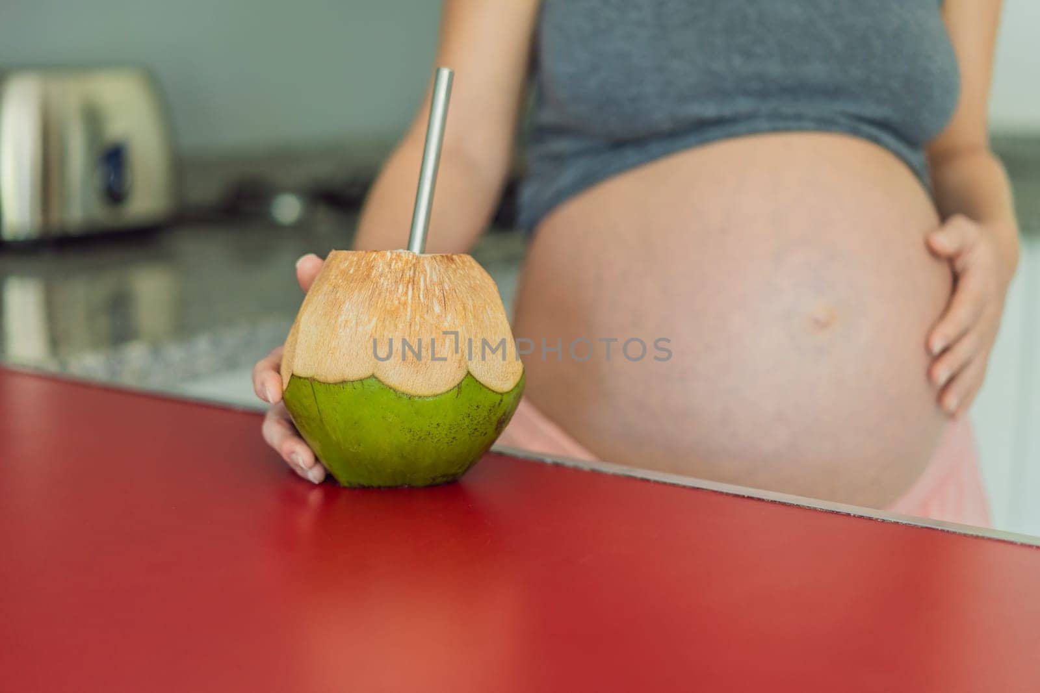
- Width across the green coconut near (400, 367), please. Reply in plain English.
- My estimate is 14.6cm.
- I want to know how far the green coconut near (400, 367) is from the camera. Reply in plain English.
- I'd say 100.2cm.
